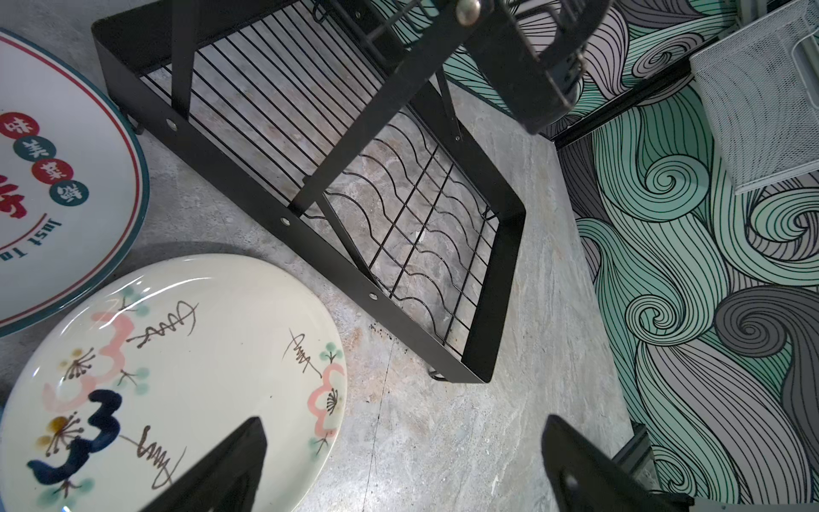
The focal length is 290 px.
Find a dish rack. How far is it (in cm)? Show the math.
Location: (288, 94)
Edge pixels: (106, 84), (523, 207)
Size in pixels = √((523 − 106)² + (207 − 84)²) = 435 px
Real size ≈ 47.3 cm
Distance from the camera = focal length × real size / size in pixels = 290 × 47.3 / 435 = 31.5 cm
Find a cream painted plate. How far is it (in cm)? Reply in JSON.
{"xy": [203, 344], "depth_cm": 22.3}
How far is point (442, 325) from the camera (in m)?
0.381
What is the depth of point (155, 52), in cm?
22.8
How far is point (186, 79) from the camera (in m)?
0.172
